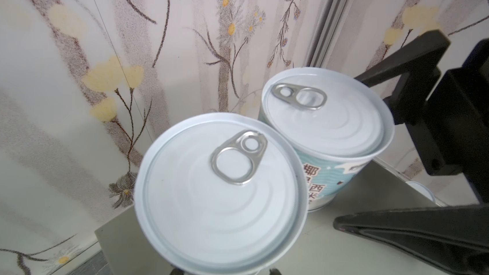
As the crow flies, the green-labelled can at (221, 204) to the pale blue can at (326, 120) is 3.0 inches.
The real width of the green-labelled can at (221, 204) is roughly 2.9 inches.
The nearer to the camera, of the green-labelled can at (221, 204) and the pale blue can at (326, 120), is the green-labelled can.
